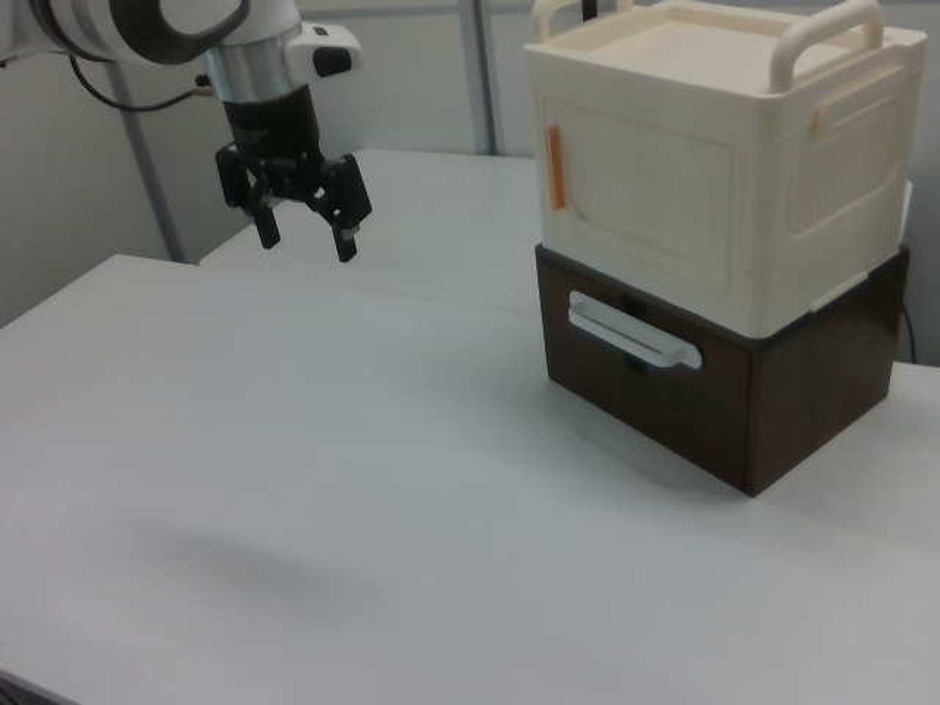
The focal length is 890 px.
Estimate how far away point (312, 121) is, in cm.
78.5
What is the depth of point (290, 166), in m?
0.803
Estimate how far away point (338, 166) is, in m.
0.783
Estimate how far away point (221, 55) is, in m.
0.716
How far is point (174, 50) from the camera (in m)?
0.642
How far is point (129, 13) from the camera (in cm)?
61.3
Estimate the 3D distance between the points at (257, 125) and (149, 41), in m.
0.139
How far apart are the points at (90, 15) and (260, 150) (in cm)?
17.9
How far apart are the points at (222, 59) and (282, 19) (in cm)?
5.8
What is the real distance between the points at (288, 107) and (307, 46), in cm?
5.4
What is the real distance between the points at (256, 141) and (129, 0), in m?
0.176
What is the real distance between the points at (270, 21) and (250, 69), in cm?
4.1
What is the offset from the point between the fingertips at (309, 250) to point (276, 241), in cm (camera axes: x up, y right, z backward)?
1.1, -3.6, -2.1
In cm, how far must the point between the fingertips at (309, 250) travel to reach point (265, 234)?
4.7
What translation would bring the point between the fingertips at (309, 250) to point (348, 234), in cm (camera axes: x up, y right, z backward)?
1.0, 4.5, 4.4
